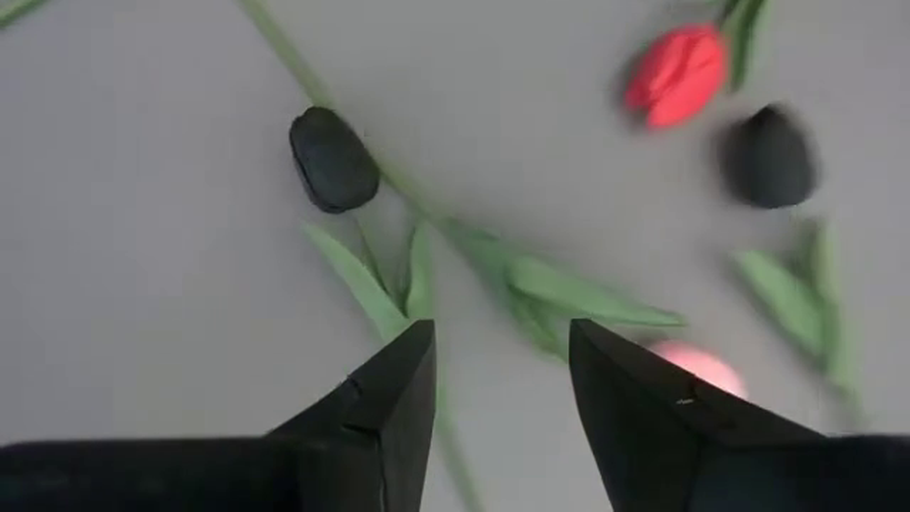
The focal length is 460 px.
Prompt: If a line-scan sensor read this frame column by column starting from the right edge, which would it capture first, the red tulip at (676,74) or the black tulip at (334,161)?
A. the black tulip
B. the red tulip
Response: B

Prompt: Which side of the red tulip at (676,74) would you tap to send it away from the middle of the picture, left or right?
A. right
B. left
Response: B

